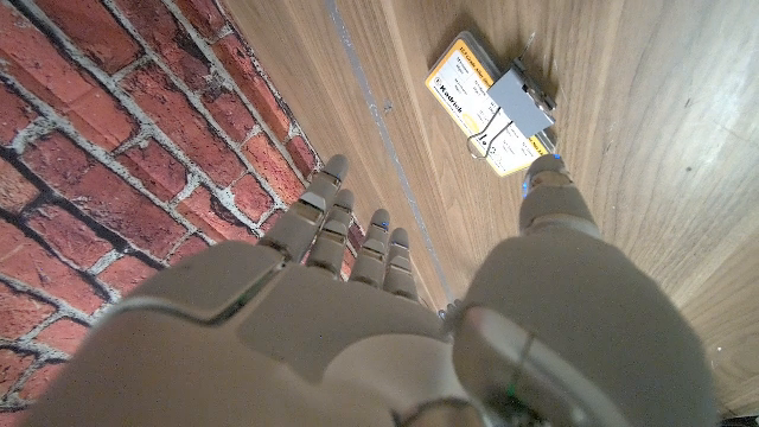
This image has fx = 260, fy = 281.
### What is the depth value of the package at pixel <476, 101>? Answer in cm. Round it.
Close to 25 centimetres.

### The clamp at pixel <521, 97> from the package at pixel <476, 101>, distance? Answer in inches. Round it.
Estimated: 2 inches.

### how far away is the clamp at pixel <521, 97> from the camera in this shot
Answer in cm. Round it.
Approximately 20 centimetres.

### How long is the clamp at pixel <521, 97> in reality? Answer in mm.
close to 52 millimetres

